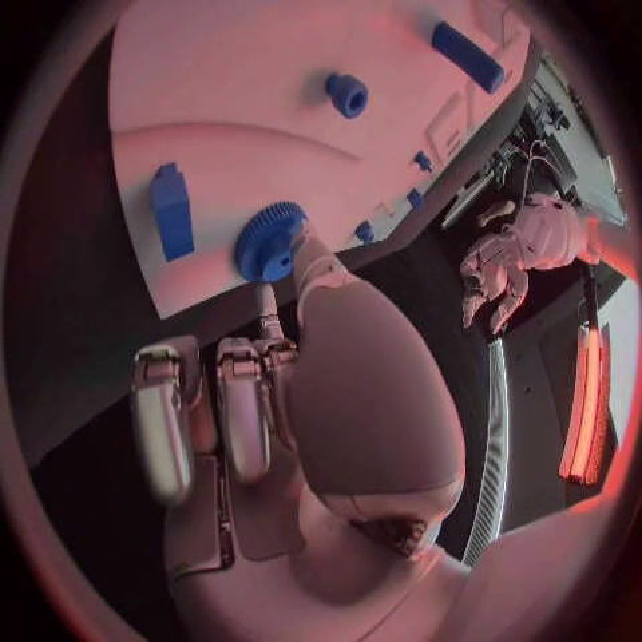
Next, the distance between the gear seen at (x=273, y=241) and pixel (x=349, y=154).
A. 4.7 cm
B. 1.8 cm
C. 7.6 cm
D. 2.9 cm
C
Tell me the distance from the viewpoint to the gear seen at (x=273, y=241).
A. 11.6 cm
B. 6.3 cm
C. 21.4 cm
A
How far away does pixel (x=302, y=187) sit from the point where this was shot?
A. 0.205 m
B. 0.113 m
B
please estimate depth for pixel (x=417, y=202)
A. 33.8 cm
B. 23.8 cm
B
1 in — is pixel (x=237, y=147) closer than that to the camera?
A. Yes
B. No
B
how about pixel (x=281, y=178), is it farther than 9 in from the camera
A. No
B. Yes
A
